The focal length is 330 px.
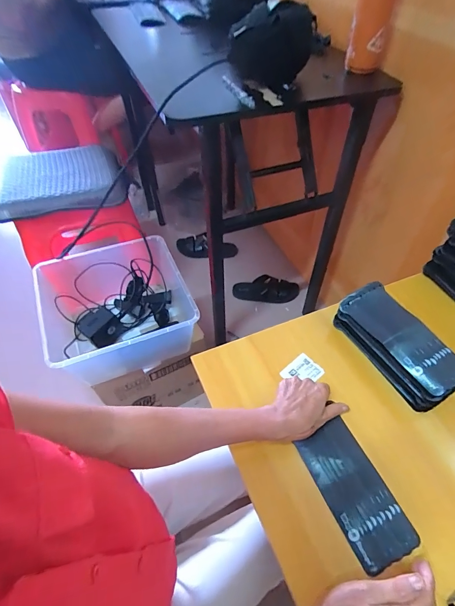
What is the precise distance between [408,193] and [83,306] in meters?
0.864

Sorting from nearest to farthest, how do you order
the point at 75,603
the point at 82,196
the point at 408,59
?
the point at 75,603 < the point at 408,59 < the point at 82,196

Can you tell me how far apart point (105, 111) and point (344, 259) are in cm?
131.3

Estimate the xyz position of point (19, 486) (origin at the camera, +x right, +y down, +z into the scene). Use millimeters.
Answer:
(-132, 120, 218)

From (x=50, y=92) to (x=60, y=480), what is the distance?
1.809m

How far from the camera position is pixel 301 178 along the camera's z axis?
82.5 cm

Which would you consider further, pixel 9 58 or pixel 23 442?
pixel 9 58

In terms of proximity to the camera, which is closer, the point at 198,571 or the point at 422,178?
the point at 198,571

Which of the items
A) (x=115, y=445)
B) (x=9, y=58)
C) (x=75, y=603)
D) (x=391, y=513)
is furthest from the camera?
(x=9, y=58)

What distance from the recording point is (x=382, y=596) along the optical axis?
29.1 cm

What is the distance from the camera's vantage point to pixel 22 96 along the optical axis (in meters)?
1.637

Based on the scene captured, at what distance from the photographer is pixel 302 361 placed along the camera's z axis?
0.538 m

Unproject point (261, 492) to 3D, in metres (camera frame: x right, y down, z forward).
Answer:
(0.053, 0.290, 0.481)

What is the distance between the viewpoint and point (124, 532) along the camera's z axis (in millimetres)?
308

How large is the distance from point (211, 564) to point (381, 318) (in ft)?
1.402

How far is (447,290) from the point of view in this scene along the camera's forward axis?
62.1 cm

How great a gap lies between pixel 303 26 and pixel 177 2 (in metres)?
0.633

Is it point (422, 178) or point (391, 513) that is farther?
point (422, 178)

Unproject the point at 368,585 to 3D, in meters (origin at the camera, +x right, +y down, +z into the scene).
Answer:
(0.140, 0.282, 0.301)

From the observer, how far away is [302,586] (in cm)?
40.5

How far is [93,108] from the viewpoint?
1621 mm

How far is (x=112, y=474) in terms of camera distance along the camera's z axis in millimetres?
313

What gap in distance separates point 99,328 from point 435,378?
670mm
